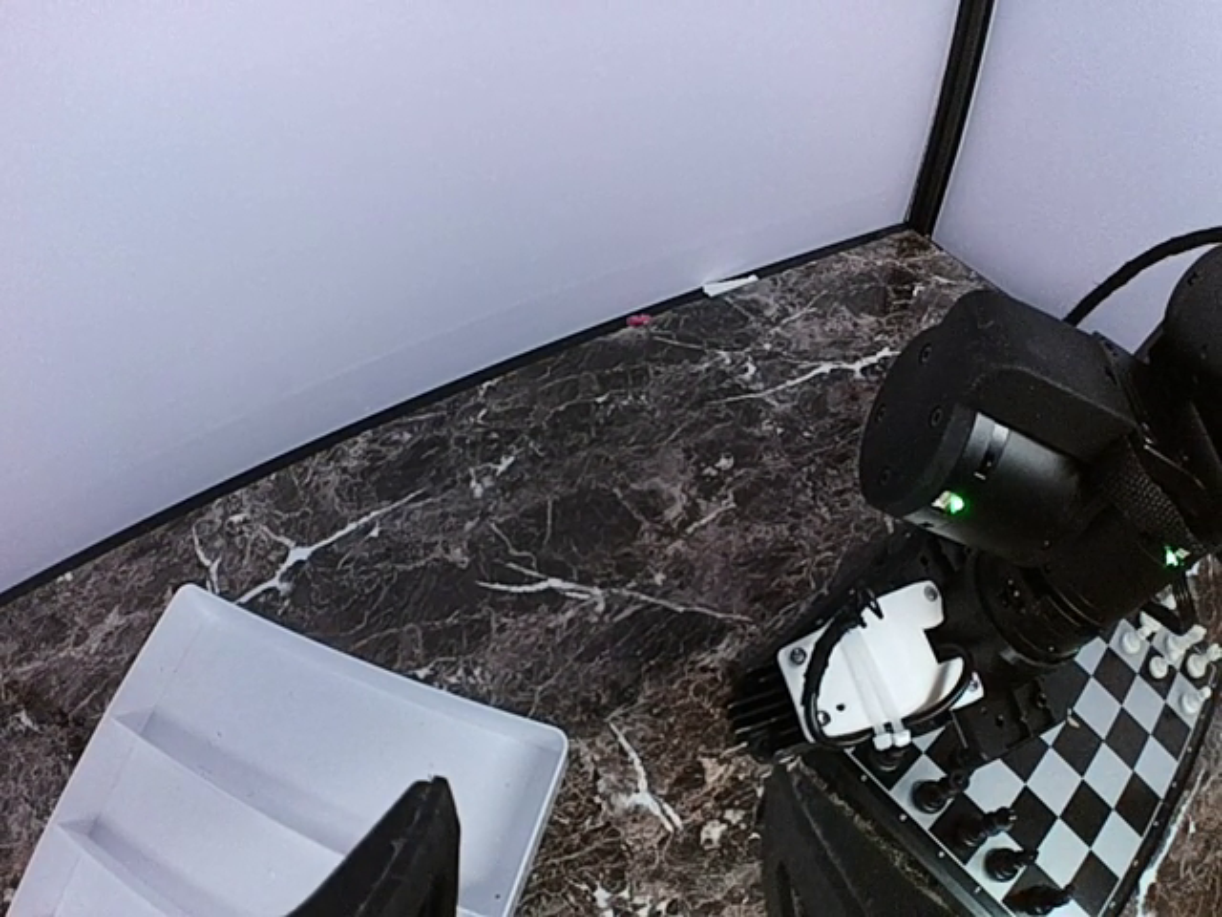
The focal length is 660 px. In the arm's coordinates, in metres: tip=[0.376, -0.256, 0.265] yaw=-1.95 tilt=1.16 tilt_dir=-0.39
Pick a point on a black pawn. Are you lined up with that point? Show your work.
Black pawn: pixel (930, 793)
Going straight down, the gripper lands at: (600, 908)
Offset right in the picture ≈ 0.177 m
Offset up in the picture ≈ 0.040 m
Picture right, in the arm's axes = (cos(yaw), sin(yaw)) = (cos(-1.95), sin(-1.95)) = (-0.370, -0.929)
Picture up, in the arm's axes = (-sin(yaw), cos(yaw)) = (0.929, -0.370)
Move = offset right × picture right + offset up × picture up = 0.177 × (-0.370, -0.929) + 0.040 × (0.929, -0.370) = (-0.028, -0.179) m
Target = tip + move = (0.376, -0.256) + (-0.028, -0.179) = (0.348, -0.435) m
Length of the move = √((-0.028)² + (-0.179)²) = 0.181 m
Lined up (within 0.02 m)? 0.181 ≥ 0.02, so no
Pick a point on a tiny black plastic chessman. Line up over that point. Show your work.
Tiny black plastic chessman: pixel (995, 822)
Going straight down, the gripper lands at: (600, 908)
Offset right in the picture ≈ 0.202 m
Offset up in the picture ≈ 0.014 m
Picture right, in the arm's axes = (cos(yaw), sin(yaw)) = (cos(-1.95), sin(-1.95)) = (-0.370, -0.929)
Picture up, in the arm's axes = (-sin(yaw), cos(yaw)) = (0.929, -0.370)
Move = offset right × picture right + offset up × picture up = 0.202 × (-0.370, -0.929) + 0.014 × (0.929, -0.370) = (-0.062, -0.193) m
Target = tip + move = (0.376, -0.256) + (-0.062, -0.193) = (0.314, -0.449) m
Length of the move = √((-0.062)² + (-0.193)²) = 0.203 m
Lined up before moving (within 0.02 m)? 0.203 ≥ 0.02, so no
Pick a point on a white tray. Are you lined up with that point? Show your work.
White tray: pixel (249, 753)
Going straight down, the gripper lands at: (600, 908)
Offset right in the picture ≈ -0.205 m
Offset up in the picture ≈ 0.071 m
Picture right, in the arm's axes = (cos(yaw), sin(yaw)) = (cos(-1.95), sin(-1.95)) = (-0.370, -0.929)
Picture up, in the arm's axes = (-sin(yaw), cos(yaw)) = (0.929, -0.370)
Move = offset right × picture right + offset up × picture up = -0.205 × (-0.370, -0.929) + 0.071 × (0.929, -0.370) = (0.142, 0.164) m
Target = tip + move = (0.376, -0.256) + (0.142, 0.164) = (0.518, -0.092) m
Length of the move = √(0.142² + 0.164²) = 0.217 m
Lined up (within 0.02 m)? 0.217 ≥ 0.02, so no
